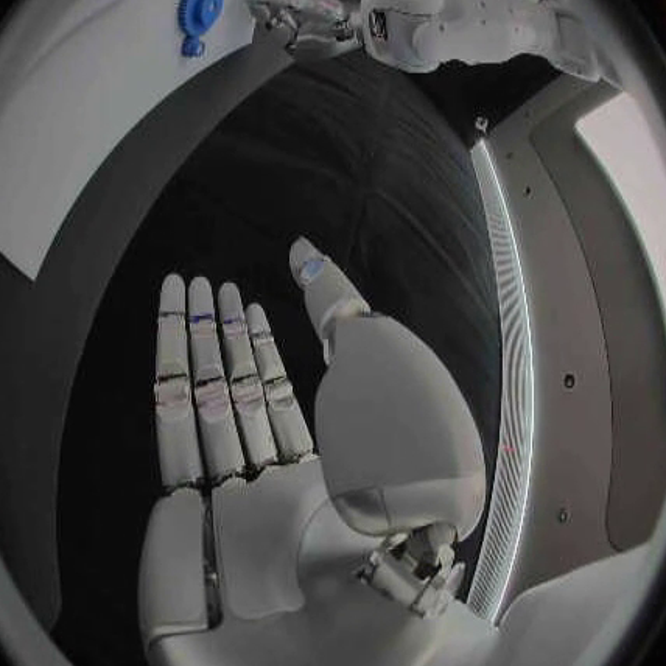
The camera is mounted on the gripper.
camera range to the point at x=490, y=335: 115.4 centimeters
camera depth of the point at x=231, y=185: 55.7 centimeters
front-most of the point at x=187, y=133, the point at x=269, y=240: The point at x=187, y=133
